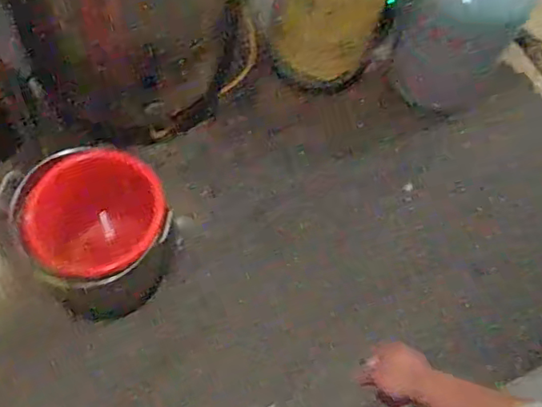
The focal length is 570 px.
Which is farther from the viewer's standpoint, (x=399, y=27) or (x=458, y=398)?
(x=399, y=27)

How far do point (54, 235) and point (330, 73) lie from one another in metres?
1.10

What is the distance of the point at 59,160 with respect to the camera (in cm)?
138.8

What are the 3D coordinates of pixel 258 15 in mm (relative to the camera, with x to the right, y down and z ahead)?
(-49, -652, 2019)

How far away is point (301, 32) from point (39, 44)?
0.86m

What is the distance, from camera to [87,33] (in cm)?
149.5

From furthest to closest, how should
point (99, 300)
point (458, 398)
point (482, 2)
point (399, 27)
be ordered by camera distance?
point (399, 27)
point (482, 2)
point (99, 300)
point (458, 398)

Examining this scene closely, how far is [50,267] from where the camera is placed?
55.71 inches

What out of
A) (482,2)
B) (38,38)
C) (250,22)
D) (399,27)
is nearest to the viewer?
(38,38)

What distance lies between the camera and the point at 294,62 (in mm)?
2033

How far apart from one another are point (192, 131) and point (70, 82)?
1.256 feet

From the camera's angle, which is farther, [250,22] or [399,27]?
[250,22]

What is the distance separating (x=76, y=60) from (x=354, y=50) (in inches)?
34.61

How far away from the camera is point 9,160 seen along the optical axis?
5.104 ft

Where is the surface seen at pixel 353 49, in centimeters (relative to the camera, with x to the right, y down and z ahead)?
(26.0, -49.4, 189.8)

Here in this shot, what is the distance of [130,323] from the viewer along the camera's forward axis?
1404 millimetres

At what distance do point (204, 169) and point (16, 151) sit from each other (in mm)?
565

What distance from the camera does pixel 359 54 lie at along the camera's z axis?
1.90 m

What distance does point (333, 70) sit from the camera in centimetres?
197.5

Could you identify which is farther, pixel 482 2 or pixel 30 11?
pixel 482 2

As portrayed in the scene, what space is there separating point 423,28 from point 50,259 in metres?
1.30

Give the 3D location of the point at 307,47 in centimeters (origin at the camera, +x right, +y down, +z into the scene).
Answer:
(11.7, -52.8, 198.6)

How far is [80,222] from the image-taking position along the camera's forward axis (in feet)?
4.69
